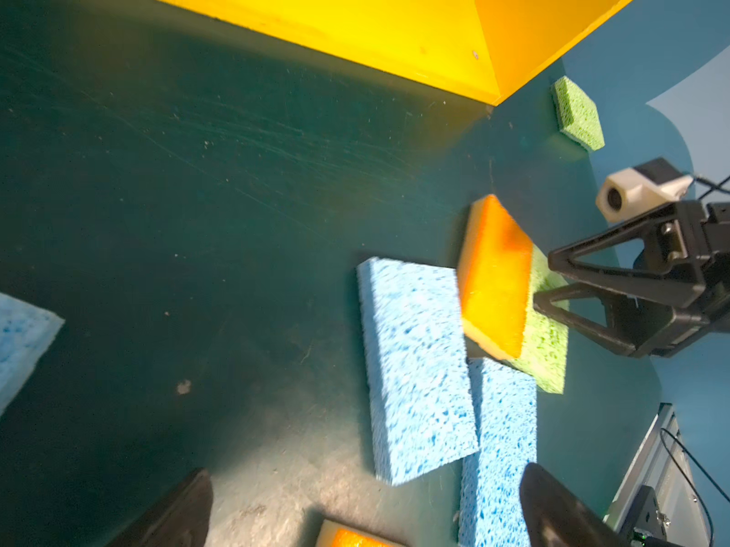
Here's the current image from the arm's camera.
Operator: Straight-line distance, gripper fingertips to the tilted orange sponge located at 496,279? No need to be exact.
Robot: 19 cm
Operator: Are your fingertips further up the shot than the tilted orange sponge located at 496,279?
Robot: no
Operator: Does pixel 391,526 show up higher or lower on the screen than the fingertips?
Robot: lower
